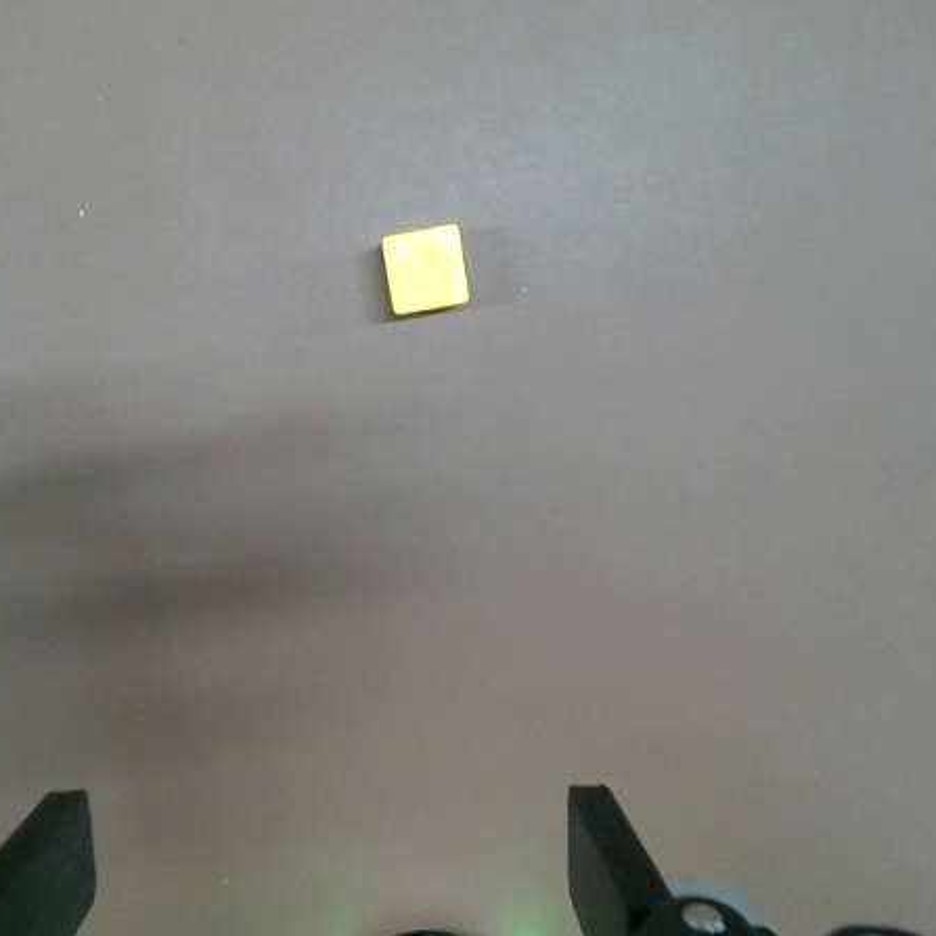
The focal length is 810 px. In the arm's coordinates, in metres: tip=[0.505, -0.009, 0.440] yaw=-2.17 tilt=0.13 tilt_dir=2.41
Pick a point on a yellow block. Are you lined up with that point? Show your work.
Yellow block: pixel (424, 260)
Going straight down, the gripper lands at: (373, 440)
Error right in the image ≈ 0.035 m
Error up in the image ≈ 0.123 m
Image right, in the arm's axes = (cos(yaw), sin(yaw)) = (cos(-2.17), sin(-2.17)) = (-0.564, -0.826)
Image up, in the arm's axes = (-sin(yaw), cos(yaw)) = (0.826, -0.564)
Move = error right × image right + error up × image up = 0.035 × (-0.564, -0.826) + 0.123 × (0.826, -0.564) = (0.082, -0.098) m
New position = tip + move = (0.505, -0.009) + (0.082, -0.098) = (0.587, -0.107) m
Distance to move = √(0.082² + (-0.098)²) = 0.128 m
Lined up (within 0.02 m)? 0.128 ≥ 0.02, so no
